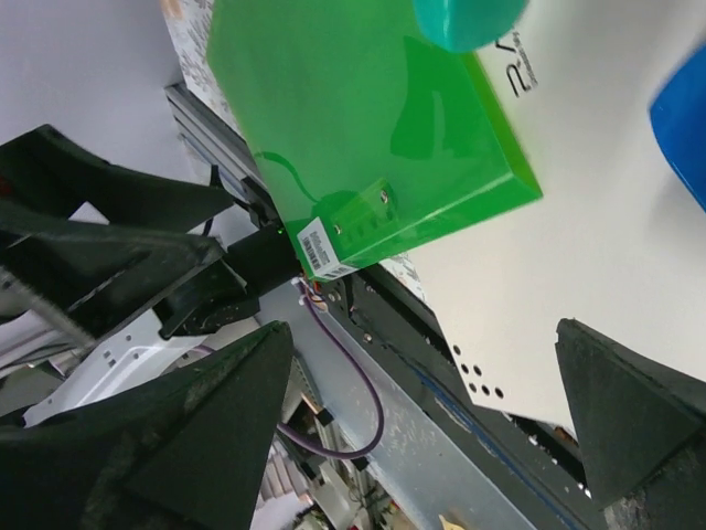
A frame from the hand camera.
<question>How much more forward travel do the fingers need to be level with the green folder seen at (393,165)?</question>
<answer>14.5cm</answer>
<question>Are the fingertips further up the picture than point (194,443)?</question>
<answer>yes</answer>
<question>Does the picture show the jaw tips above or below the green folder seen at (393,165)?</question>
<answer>below</answer>
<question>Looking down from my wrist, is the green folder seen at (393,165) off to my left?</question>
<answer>yes</answer>
